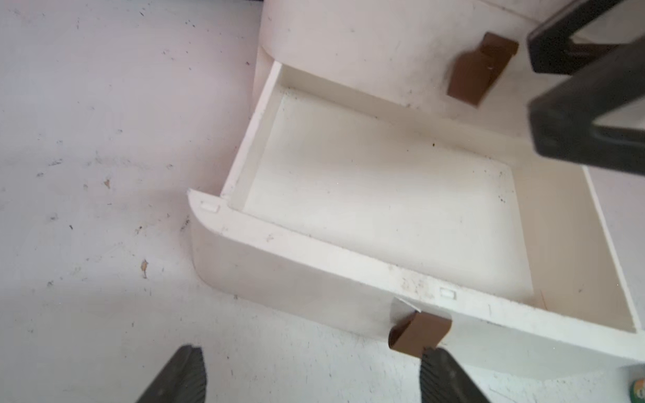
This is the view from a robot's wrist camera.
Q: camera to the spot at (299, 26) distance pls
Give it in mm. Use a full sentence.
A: The spot at (299, 26) has a depth from the camera of 190 mm.
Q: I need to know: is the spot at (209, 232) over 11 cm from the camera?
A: yep
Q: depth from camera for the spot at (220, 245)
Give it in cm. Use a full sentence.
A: From the viewpoint of this photo, the spot at (220, 245) is 16.6 cm away.
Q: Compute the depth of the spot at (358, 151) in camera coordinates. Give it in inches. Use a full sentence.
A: Seen from the camera, the spot at (358, 151) lies at a depth of 11.8 in.
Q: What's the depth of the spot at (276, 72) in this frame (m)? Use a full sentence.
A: The spot at (276, 72) lies at roughly 0.211 m from the camera.
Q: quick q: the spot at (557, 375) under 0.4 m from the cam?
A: yep
